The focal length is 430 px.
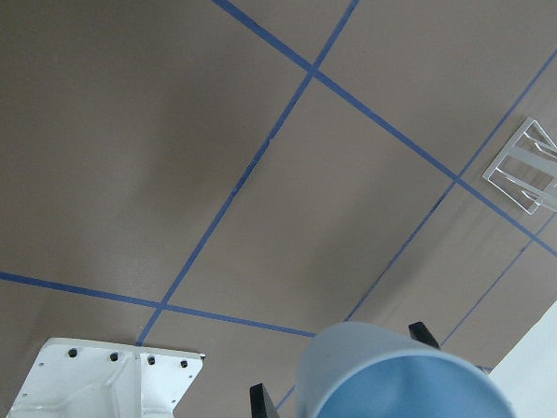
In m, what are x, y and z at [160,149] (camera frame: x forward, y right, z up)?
(0.514, -0.140, 0.070)

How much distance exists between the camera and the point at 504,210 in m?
0.925

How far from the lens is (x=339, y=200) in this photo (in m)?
0.690

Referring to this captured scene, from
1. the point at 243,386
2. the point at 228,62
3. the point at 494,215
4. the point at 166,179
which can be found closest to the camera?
the point at 228,62

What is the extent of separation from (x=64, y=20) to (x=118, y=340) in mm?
434

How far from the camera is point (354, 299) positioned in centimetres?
84.7

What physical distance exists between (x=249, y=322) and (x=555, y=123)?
692 millimetres

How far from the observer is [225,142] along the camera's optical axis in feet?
1.796

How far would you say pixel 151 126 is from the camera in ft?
1.623

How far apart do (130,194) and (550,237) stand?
3.368ft

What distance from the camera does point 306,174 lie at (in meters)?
0.633

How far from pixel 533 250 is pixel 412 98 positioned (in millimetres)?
662

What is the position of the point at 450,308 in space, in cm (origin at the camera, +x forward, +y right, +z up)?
(104.0, 41.0, -23.8)

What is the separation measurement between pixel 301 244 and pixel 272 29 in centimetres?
33.6

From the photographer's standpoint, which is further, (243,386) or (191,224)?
(243,386)

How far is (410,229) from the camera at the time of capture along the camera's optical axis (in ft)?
2.664

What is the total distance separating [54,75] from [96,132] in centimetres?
7.1

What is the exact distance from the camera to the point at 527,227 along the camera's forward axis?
3.305 feet

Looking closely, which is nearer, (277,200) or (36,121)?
(36,121)

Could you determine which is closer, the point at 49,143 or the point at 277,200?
the point at 49,143

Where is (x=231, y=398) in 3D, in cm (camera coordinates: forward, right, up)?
(83.3, -9.0, -36.8)

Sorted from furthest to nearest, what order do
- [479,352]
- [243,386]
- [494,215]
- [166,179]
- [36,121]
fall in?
[479,352] → [494,215] → [243,386] → [166,179] → [36,121]

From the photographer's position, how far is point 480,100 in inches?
28.25
